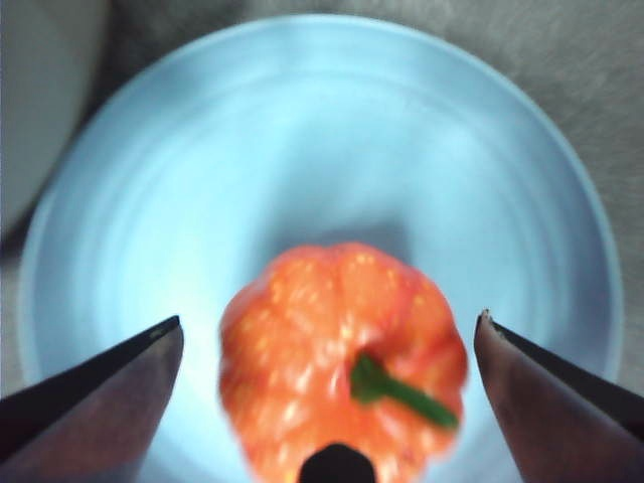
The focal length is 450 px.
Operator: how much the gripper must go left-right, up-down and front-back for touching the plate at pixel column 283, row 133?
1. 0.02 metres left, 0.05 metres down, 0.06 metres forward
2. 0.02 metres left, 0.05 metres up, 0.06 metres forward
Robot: 2
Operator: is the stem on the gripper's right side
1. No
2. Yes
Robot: 2
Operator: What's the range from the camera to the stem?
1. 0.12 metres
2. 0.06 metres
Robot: 1
